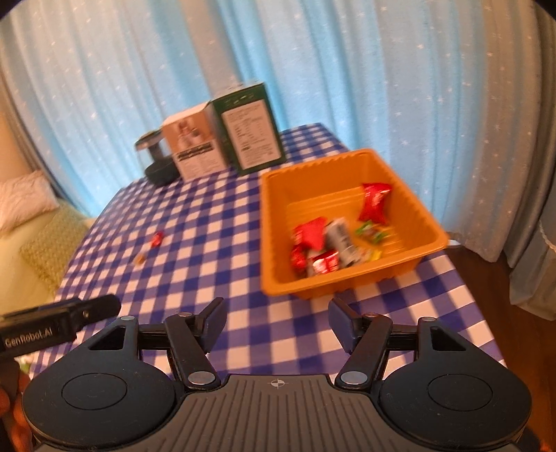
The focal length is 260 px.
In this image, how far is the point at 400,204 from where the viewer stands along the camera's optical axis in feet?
1.097

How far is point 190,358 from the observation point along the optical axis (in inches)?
2.52

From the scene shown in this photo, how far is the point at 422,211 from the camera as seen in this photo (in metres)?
0.285

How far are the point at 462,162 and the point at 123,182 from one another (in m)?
1.552

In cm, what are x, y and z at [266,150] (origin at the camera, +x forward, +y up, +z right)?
(58.2, 21.1, -2.5)

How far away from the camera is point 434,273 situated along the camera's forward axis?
28.8 centimetres

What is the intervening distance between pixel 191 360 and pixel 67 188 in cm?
173.0

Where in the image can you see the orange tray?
(400, 268)

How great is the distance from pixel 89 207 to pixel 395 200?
1662 mm

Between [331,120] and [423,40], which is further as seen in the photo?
[331,120]

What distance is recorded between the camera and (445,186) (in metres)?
0.899

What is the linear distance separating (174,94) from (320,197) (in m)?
0.738

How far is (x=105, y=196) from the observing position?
1.236 m

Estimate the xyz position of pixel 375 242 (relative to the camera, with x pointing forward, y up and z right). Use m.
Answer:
(0.348, -0.002, 0.137)

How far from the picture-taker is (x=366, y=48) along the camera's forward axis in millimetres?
606

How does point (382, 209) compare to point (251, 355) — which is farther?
point (382, 209)

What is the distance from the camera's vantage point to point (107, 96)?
804 millimetres

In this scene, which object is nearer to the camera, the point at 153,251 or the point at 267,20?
the point at 153,251
